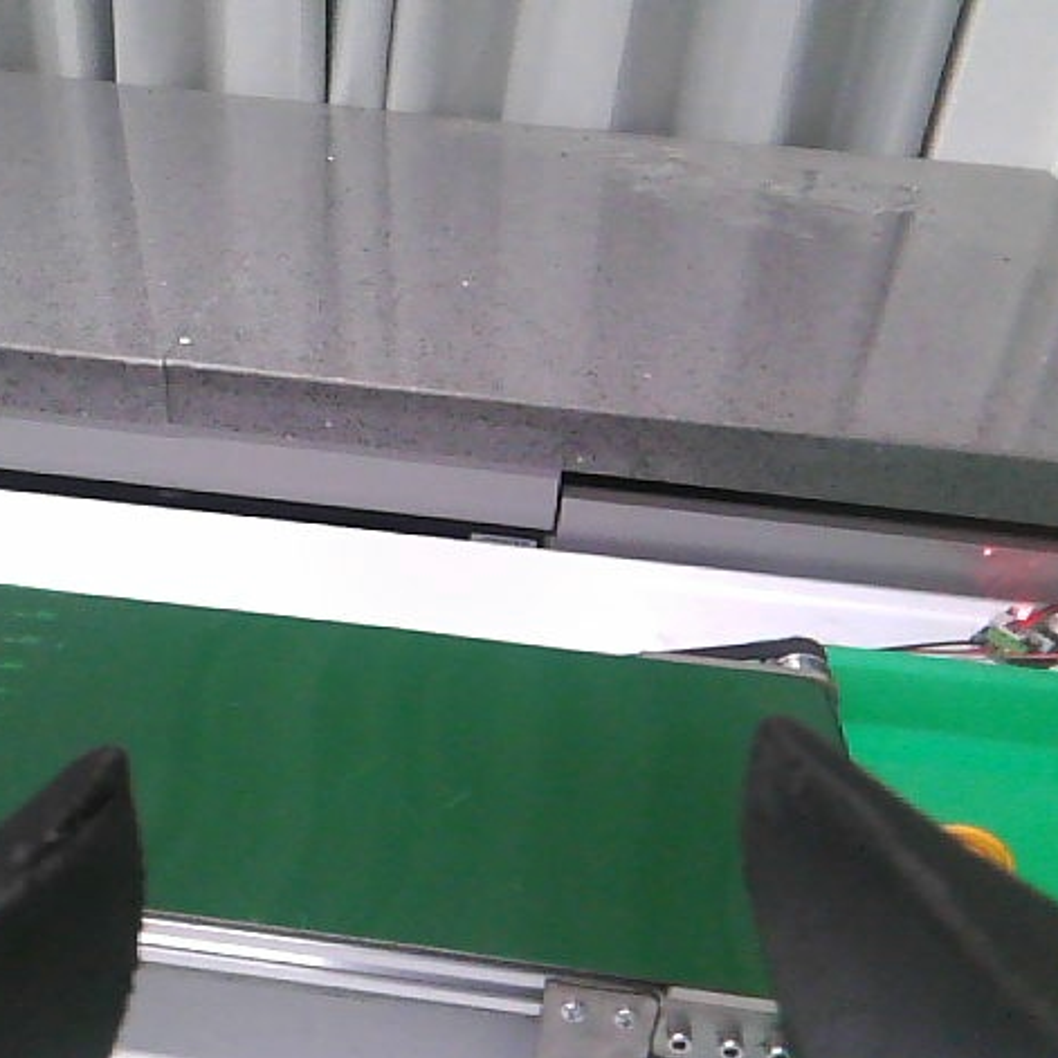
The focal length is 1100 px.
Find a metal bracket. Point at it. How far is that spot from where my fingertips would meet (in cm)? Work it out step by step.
Where the fingertips would meet: at (457, 816), depth ≈ 11.7 cm
Metal bracket: at (598, 1027), depth ≈ 33.8 cm
Ahead = object depth - fingertip depth = 33.8 - 11.7 = 22.1 cm
Right of the fingertips ≈ 4.9 cm
Down from the fingertips ≈ 12.4 cm
Distance = √(ahead² + right² + down²) = √(22.1² + 4.9² + 12.4²) = 25.8 cm
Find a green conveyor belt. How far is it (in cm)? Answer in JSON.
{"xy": [374, 785], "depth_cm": 39.0}
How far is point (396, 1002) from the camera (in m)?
0.358
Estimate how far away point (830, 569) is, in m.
0.639
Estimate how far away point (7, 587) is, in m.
0.469
